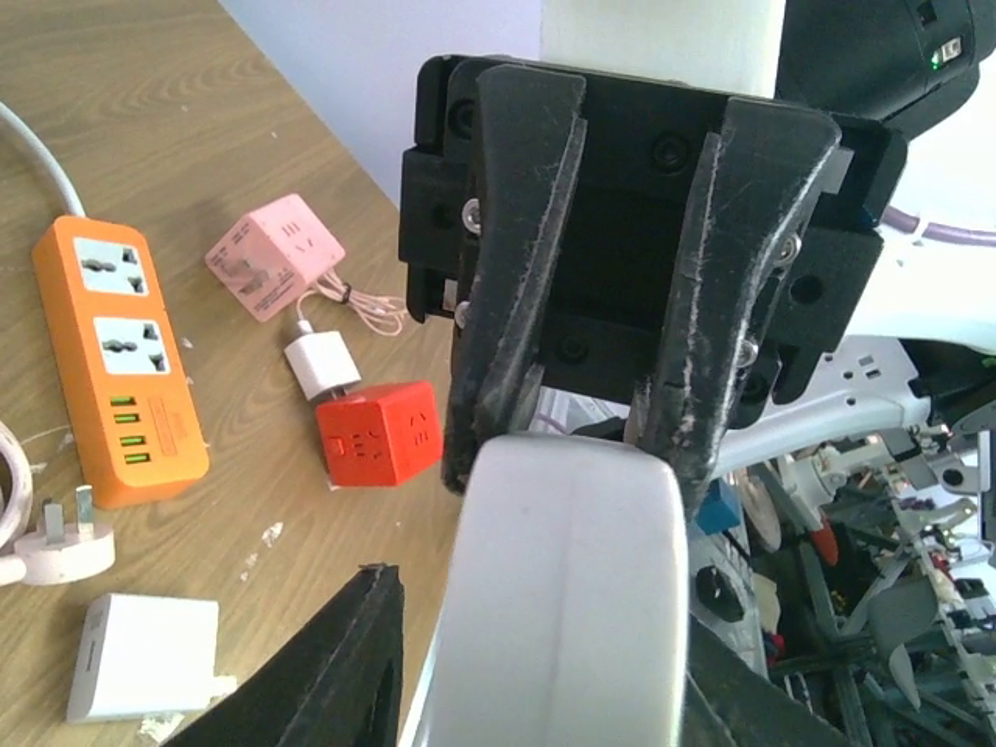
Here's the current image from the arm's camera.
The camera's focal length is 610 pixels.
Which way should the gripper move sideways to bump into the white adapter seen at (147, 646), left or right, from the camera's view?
left
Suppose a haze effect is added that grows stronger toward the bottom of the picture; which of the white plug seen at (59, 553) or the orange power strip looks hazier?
the white plug
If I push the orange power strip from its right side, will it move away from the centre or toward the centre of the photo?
away from the centre
